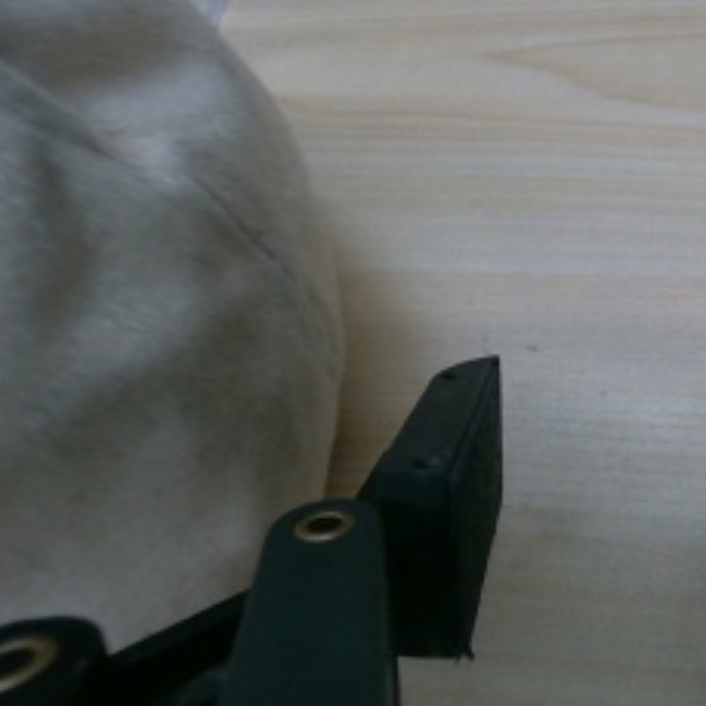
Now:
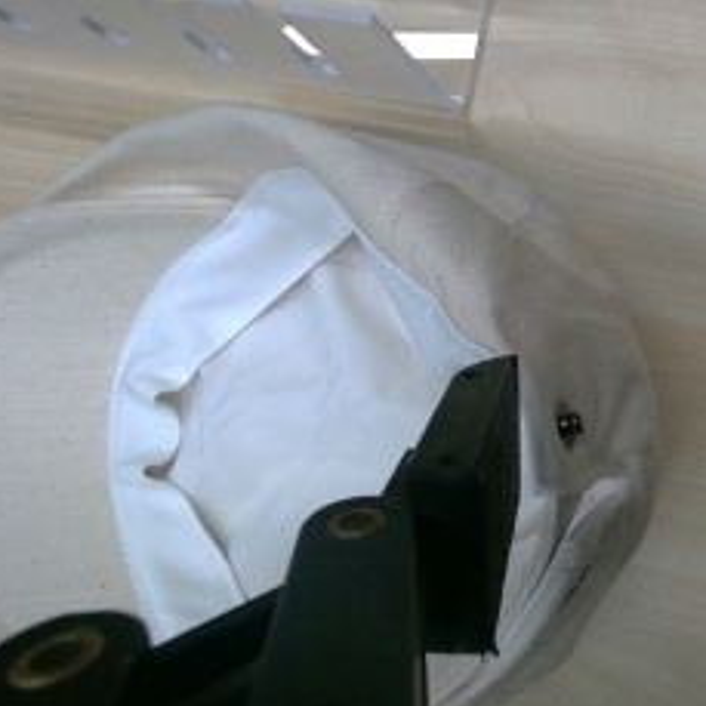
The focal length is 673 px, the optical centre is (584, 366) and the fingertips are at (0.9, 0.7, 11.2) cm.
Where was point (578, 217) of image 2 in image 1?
[315, 175]
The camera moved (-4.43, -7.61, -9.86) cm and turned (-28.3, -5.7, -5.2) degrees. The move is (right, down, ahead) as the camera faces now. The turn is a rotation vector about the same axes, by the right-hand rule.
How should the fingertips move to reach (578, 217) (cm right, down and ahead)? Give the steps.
In image 1: (315, 175)
Lens distortion: small
Corrected for the turn = (315, 175) rotated by (28.3, 5.7, 5.2) degrees = (356, -300)
Shift in y = -300 − 217 = -517 px
Pixels from centre = -300 − 366 = -666 px
Depth = (focal length × move down − pixels from centre × move ahead) / shift = (673 × (-7.61) − (-666) × (-9.86)) / (-517) = (-5121.53 − 6566.76) / (-517) = -11688.29 / (-517) = 22.6 cm
Right of the camera = (x − centre x) × depth / focal length = (578 − 584) × 22.6 / 673 = -0.2 cm
Down from the camera = (y − centre y) × depth / focal length = (217 − 366) × 22.6 / 673 = -5.0 cm
Offset = (right, down, depth) − fingertips = (-0.2, -5.0, 22.6) − (0.9, 0.7, 11.2) = (-1.1, -5.7, 11.4) cm
Would closing now pinch that exact spot? no
